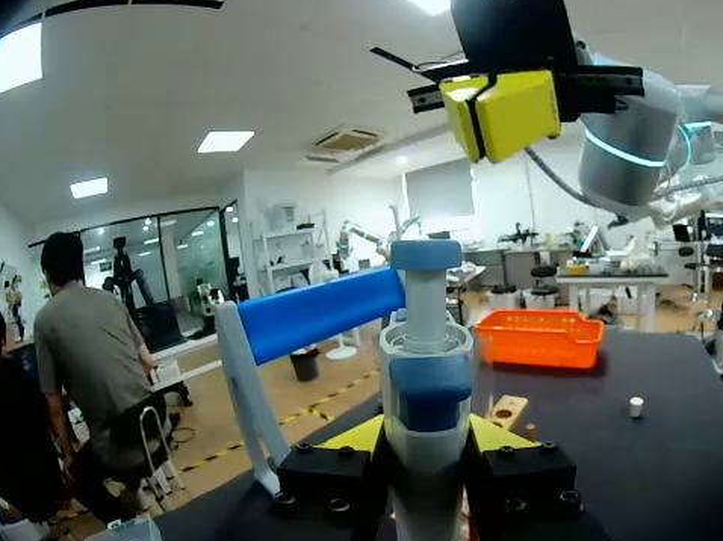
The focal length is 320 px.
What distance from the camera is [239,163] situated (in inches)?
172.50

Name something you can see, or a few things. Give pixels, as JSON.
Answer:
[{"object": "pipette", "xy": [425, 374]}]

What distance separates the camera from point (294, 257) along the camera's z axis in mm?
5061

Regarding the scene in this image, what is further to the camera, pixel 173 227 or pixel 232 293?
pixel 232 293

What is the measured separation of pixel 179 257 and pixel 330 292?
225.18 inches

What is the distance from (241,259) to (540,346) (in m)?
5.836

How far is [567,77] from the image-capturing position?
0.124 m

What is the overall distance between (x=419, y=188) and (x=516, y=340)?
6.034m

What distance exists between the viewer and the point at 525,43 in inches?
5.09

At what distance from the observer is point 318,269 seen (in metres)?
3.247

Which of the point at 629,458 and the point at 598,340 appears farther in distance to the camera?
the point at 598,340

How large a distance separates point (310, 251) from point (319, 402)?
129.76 inches

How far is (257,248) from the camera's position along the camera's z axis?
477.3cm

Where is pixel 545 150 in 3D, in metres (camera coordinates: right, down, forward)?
(2.890, -2.065, 4.384)

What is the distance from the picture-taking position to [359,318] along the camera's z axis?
1.391 feet

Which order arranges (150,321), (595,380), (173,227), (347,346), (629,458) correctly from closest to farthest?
1. (629,458)
2. (595,380)
3. (150,321)
4. (347,346)
5. (173,227)

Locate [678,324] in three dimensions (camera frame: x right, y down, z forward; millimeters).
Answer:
(3002, 454, 1927)

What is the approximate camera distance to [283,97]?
2732 mm
